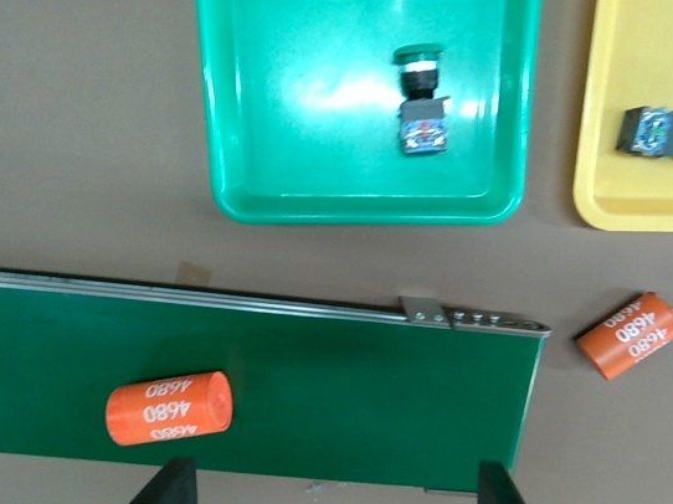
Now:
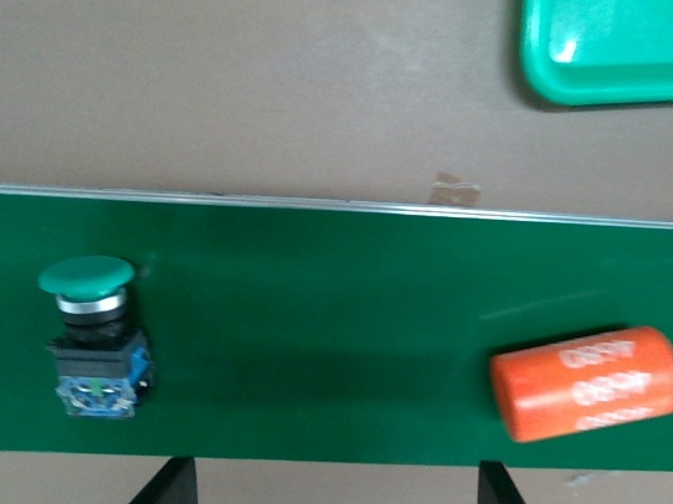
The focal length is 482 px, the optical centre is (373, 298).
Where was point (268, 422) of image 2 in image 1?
[37, 428]
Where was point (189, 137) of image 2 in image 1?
[7, 228]
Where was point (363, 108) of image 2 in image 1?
[125, 215]
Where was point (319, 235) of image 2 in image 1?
[60, 306]
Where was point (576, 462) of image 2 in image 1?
[256, 469]
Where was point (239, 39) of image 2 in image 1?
[37, 167]
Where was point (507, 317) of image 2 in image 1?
[191, 366]
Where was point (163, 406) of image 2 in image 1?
out of view
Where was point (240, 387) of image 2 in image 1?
[16, 403]
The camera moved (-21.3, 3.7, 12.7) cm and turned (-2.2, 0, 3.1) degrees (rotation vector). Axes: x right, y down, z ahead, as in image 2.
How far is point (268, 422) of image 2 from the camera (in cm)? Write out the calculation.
Match in image 1: (37, 428)
Lens distortion: small
Corrected for the turn = (37, 428) rotated by (2.2, 0, -3.1) degrees = (47, 426)
Disparity in x = 47 − 268 = -221 px
Pixels from centre = 47 − 373 = -326 px
Depth = (focal length × move right − pixels from centre × move ahead) ÷ disparity = (482 × (-21.3) − (-326) × 12.7) ÷ (-221) = (-10266.6 − (-4140.2)) ÷ (-221) = -6126.4 ÷ (-221) = 27.7 cm
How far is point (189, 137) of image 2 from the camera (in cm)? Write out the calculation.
Match in image 1: (7, 228)
Lens distortion: small
Corrected for the turn = (7, 228) rotated by (2.2, 0, -3.1) degrees = (1, 229)
Disparity in x = 1 − 189 = -188 px
Pixels from centre = 1 − 373 = -372 px
Depth = (focal length × move right − pixels from centre × move ahead) ÷ disparity = (482 × (-21.3) − (-372) × 12.7) ÷ (-188) = (-10266.6 − (-4724.4)) ÷ (-188) = -5542.2 ÷ (-188) = 29.5 cm
